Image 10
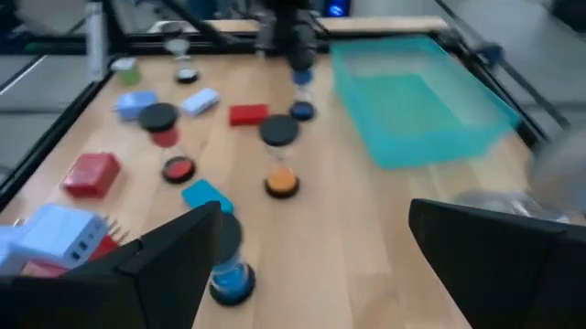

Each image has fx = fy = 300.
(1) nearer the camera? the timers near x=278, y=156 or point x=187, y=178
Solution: The timers near x=278, y=156.
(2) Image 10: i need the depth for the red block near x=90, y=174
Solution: 37.5 centimeters.
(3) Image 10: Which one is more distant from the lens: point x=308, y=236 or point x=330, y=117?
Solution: Point x=330, y=117.
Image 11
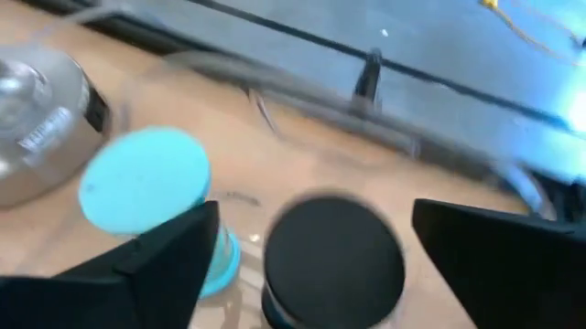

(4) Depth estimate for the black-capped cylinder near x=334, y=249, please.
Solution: 9.7 centimeters.
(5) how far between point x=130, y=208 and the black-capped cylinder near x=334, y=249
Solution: 6.9 centimeters.
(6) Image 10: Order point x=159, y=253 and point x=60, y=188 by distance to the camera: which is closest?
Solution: Point x=159, y=253.
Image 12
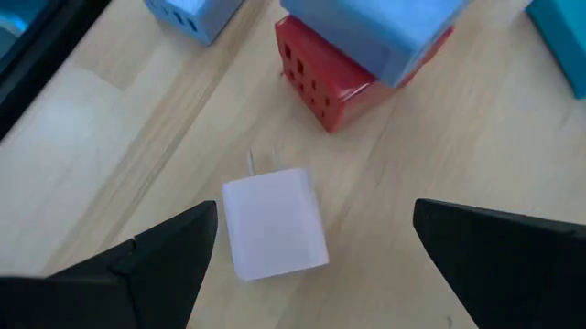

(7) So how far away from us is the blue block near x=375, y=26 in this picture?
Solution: 8.7 centimeters.
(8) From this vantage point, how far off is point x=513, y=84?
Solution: 16.5 centimeters.
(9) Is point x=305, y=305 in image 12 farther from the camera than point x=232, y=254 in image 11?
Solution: No.
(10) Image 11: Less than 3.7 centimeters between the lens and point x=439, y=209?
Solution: No.
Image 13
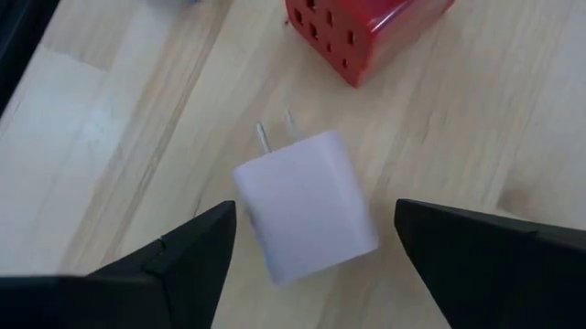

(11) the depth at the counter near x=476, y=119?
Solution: 12.4 centimeters.
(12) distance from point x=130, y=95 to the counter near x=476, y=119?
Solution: 15.9 centimeters.
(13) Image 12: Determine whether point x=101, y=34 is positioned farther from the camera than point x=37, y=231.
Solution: Yes.
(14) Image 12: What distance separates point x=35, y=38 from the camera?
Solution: 18.0 centimeters.
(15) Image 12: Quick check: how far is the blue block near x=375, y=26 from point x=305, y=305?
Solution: 12.6 centimeters.
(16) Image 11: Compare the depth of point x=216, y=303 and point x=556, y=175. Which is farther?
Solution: Point x=556, y=175.
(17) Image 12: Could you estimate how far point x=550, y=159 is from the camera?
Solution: 15.6 centimeters.
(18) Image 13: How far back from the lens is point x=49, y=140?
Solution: 14.8 centimeters.
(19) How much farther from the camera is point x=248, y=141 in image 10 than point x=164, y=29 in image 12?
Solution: 27.0 centimeters.
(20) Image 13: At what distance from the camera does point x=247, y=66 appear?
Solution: 13.9 centimeters.
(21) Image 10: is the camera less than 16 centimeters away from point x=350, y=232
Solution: No.
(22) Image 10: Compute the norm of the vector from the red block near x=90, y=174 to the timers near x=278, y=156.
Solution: 24.5 centimeters.
